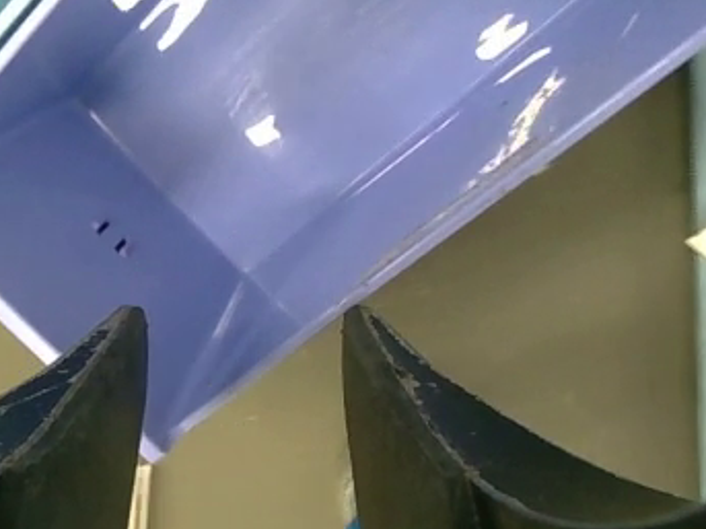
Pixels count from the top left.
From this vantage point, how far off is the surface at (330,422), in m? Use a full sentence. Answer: From where the picture was taken, the surface at (330,422) is about 0.237 meters away.
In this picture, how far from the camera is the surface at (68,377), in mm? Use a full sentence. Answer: The surface at (68,377) has a depth from the camera of 102 millimeters.
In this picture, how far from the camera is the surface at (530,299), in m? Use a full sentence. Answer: The surface at (530,299) lies at roughly 0.221 meters from the camera.
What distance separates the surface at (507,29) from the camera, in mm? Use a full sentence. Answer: Seen from the camera, the surface at (507,29) lies at a depth of 186 millimeters.
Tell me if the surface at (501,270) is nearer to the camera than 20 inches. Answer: Yes
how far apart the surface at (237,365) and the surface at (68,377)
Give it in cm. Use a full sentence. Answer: The segment joining the surface at (237,365) and the surface at (68,377) has a length of 6.2 centimeters.
